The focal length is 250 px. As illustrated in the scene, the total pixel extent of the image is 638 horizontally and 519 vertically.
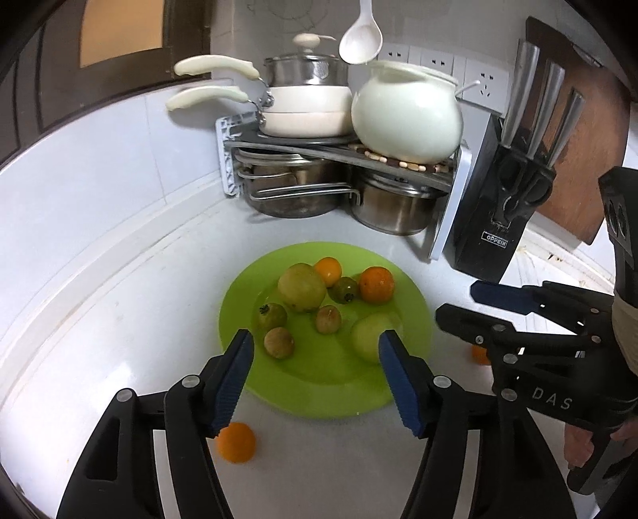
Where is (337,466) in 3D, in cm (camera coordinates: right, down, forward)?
(1.7, 15.5, 14.9)

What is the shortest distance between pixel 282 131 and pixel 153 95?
22.2 centimetres

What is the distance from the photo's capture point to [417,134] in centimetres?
23.3

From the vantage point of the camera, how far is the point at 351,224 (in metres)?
0.403

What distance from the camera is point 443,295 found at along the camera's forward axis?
0.948 feet

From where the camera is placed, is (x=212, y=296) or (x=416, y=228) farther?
(x=416, y=228)

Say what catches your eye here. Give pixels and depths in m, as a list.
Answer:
- lime green plate (319, 395): 0.185 m
- black knife block (501, 216): 0.249 m
- white pot (406, 115): 0.222 m
- pot rack (342, 159): 0.295 m

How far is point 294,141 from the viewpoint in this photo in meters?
0.321

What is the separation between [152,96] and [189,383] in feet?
1.313

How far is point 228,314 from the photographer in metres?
0.236

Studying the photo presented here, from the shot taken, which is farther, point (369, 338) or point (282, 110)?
point (282, 110)

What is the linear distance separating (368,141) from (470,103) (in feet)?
0.838

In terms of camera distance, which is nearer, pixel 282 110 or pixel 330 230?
pixel 282 110

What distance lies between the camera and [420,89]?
0.199 m

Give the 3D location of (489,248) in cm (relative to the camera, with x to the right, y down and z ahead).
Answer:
(24.1, -3.1, 28.0)

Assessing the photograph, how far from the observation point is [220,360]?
0.089 meters

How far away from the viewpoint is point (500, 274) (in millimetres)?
287

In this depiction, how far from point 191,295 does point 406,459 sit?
29.1 centimetres
